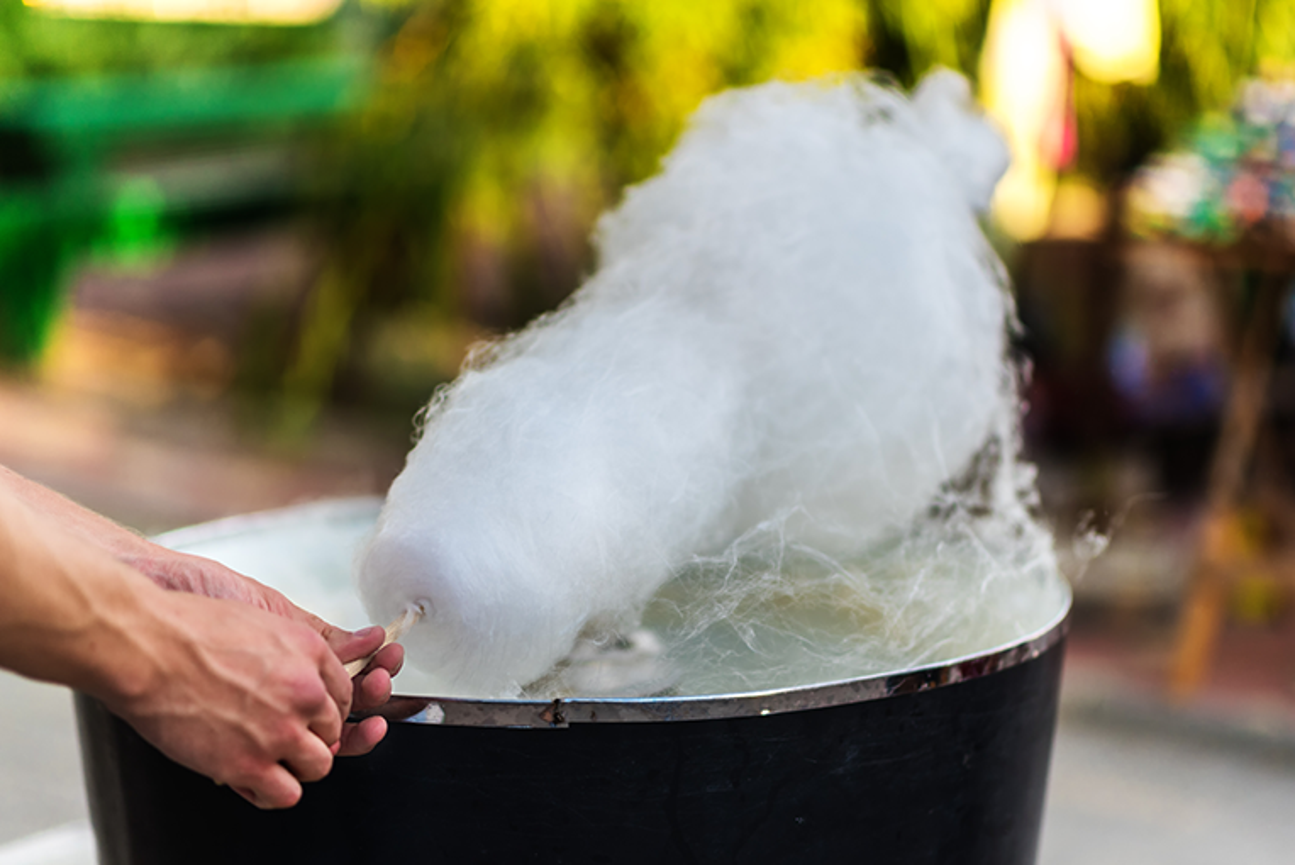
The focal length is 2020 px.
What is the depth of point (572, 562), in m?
1.09
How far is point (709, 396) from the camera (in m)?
1.21
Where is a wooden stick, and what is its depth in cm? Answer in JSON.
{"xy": [389, 640], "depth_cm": 106.8}
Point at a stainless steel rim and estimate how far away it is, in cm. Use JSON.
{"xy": [644, 708], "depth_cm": 106.4}
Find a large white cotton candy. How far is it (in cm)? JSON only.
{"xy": [716, 379], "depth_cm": 122.0}
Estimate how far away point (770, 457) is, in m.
1.25
